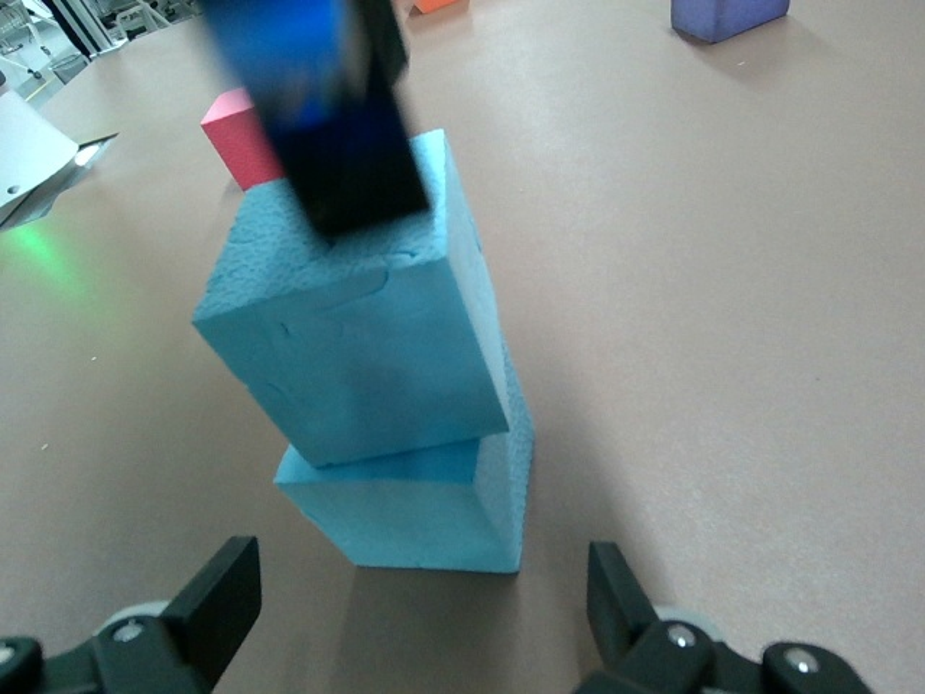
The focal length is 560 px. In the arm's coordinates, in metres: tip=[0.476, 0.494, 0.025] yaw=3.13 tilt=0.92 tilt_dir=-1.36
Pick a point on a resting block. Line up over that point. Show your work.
Resting block: pixel (444, 506)
Going straight down, the gripper lands at: (462, 594)
Offset right in the image ≈ 0.011 m (measured parallel to the ground, though from here the point appears left of the landing spot)
Offset up in the image ≈ 0.003 m
Image right, in the arm's axes = (cos(yaw), sin(yaw)) = (cos(3.13), sin(3.13)) = (-1.000, 0.012)
Image up, in the arm's axes = (-sin(yaw), cos(yaw)) = (-0.012, -1.000)
Move = offset right × image right + offset up × image up = 0.011 × (-1.000, 0.012) + 0.003 × (-0.012, -1.000) = (-0.011, -0.003) m
Goal = tip + move = (0.476, 0.494) + (-0.011, -0.003) = (0.465, 0.491) m
Length of the move = √((-0.011)² + (-0.003)²) = 0.011 m
Already lined up (within 0.02 m)? 0.011 < 0.02, so yes
